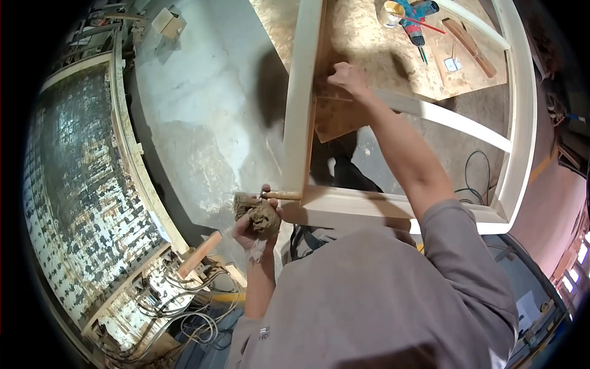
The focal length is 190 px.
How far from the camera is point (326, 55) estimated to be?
41.0 centimetres

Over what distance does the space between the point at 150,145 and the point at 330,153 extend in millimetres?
1846

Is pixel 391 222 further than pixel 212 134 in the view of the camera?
No

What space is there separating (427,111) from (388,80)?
0.141 m

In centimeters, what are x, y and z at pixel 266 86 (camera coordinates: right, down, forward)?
(-34.9, -74.8, 120.2)

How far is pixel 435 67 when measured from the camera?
1.357 ft

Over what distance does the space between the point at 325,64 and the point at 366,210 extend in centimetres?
39.2

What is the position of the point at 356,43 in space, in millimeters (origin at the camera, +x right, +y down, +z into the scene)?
(119, -413, 410)

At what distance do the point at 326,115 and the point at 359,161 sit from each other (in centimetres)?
88.2

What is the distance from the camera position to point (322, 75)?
42.4 cm

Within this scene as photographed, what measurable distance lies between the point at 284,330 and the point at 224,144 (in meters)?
1.417

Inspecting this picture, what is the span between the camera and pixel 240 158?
53.78 inches

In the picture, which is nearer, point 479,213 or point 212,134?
point 479,213

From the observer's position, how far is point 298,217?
43.6cm

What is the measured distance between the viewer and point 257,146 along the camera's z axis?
1.344 m

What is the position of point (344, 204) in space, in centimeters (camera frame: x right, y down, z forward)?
(7.6, 3.7, 47.0)

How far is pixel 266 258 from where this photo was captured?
0.393 m

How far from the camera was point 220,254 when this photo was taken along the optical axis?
1.775 m

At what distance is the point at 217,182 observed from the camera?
1.459 m

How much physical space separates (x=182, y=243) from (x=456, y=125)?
6.195ft
